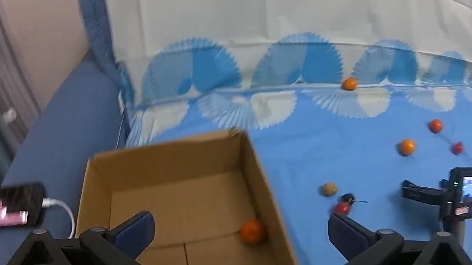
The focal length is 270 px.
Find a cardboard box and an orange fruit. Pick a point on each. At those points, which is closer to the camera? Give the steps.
Cardboard box: at (201, 186), depth ≈ 45.7 cm
Orange fruit: at (253, 231), depth ≈ 36.7 cm
Compare the depths: 36.7 < 45.7
Closer to the camera: orange fruit
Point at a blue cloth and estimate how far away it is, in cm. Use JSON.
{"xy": [80, 123], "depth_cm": 44.4}
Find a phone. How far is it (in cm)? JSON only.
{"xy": [24, 202], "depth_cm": 25.5}
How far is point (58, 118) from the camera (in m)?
0.428
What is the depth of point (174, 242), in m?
0.375
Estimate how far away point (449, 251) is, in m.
0.070
